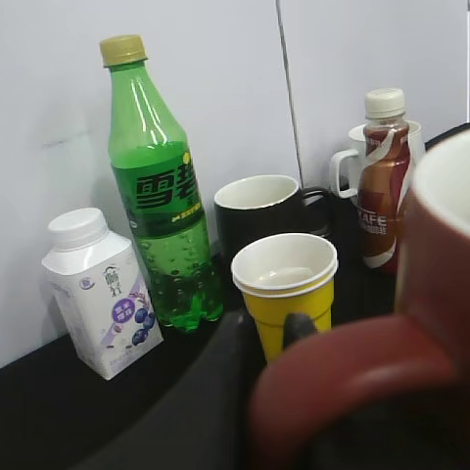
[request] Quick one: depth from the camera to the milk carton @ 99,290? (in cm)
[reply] It's 35.1 centimeters away.
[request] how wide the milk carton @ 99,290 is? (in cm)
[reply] 6.7 centimeters
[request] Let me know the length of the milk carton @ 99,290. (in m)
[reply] 0.126 meters, roughly.
